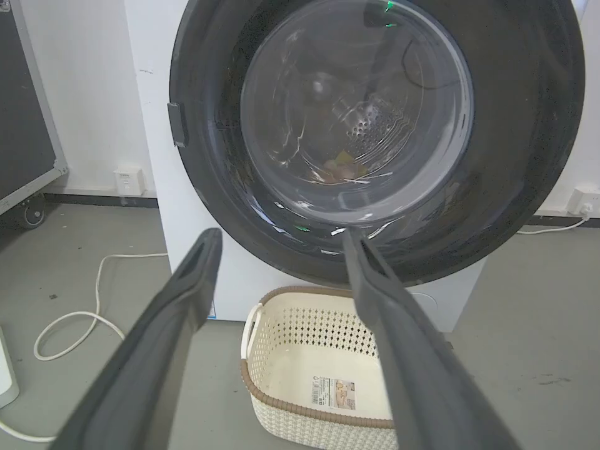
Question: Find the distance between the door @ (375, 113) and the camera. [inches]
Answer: 19.2 in

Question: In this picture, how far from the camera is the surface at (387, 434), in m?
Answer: 0.429 m

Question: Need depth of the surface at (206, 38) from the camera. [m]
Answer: 0.388 m

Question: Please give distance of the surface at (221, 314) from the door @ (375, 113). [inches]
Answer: 20.6 in

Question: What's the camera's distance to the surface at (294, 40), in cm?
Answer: 42.7 cm

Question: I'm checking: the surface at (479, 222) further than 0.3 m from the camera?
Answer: yes

